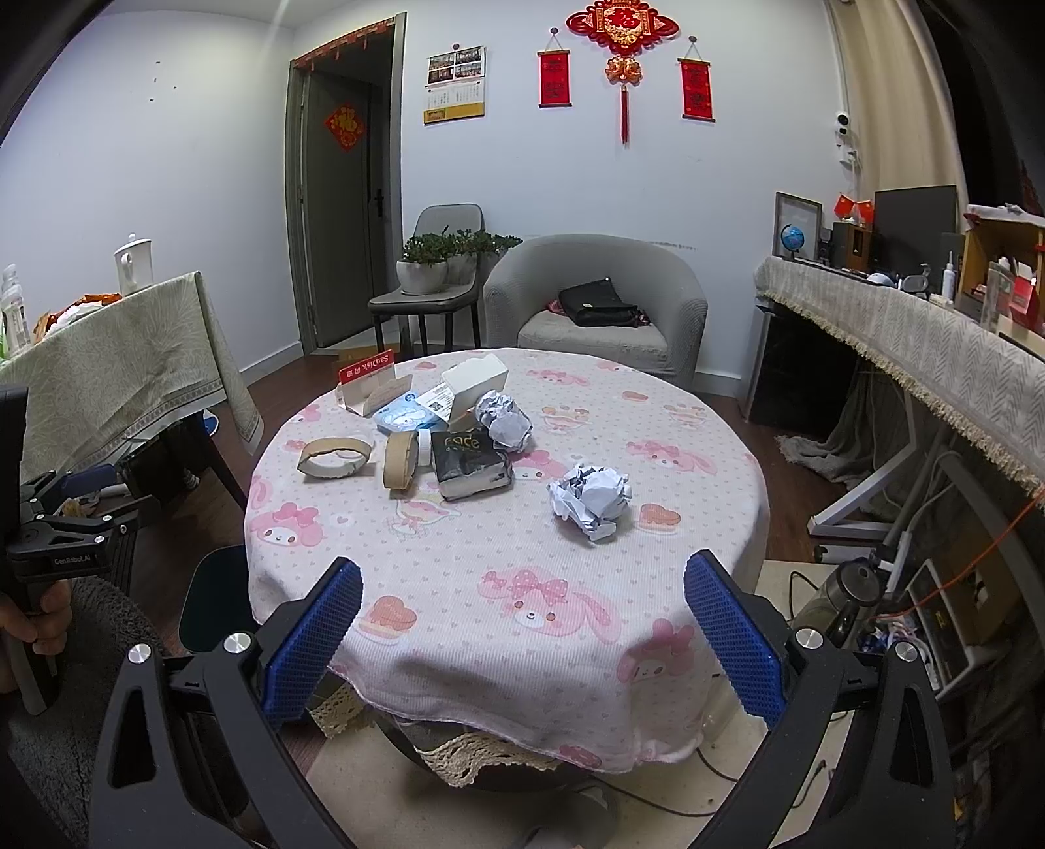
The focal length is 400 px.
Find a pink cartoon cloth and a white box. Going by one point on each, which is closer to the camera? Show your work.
Pink cartoon cloth: pixel (523, 588), depth ~ 22.3 cm
White box: pixel (475, 379), depth ~ 35.0 cm
Comparison: 22.3 < 35.0
Closer: pink cartoon cloth
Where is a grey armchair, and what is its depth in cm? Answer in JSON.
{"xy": [594, 344], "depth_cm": 120.4}
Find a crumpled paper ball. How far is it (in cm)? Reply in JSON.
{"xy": [592, 498], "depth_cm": 24.9}
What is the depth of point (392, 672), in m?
0.179
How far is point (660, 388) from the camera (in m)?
0.481
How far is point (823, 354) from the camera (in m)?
1.235
